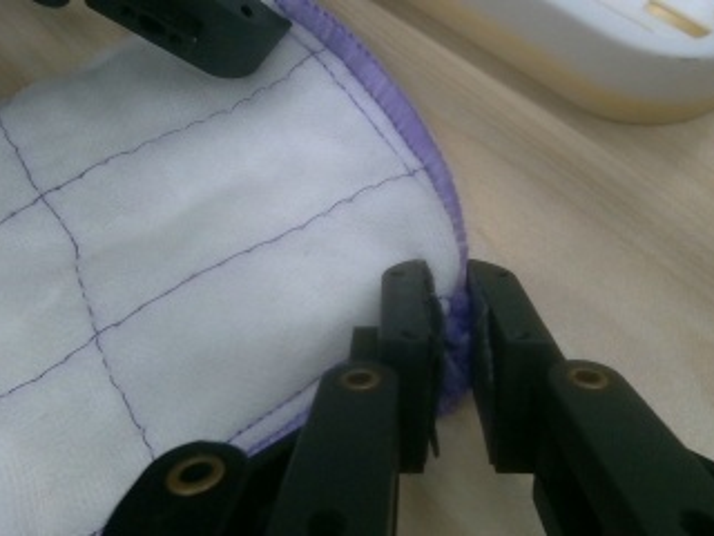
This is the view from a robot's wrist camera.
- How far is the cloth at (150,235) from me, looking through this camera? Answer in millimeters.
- 116 mm
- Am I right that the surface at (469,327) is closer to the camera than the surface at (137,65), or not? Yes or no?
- Yes
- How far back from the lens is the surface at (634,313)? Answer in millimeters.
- 110 mm
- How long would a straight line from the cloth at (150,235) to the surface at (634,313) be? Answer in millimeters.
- 115 mm
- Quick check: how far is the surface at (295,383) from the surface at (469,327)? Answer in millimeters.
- 35 mm
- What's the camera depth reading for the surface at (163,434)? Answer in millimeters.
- 97 mm
